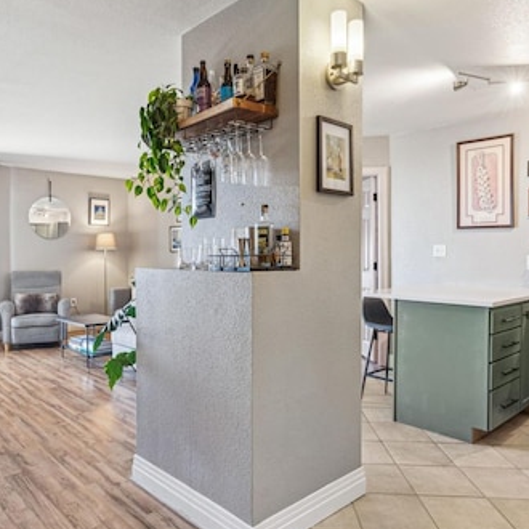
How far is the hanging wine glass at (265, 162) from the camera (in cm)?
217.0
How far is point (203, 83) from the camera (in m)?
2.246
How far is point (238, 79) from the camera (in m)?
2.055
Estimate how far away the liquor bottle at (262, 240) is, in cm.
200.2
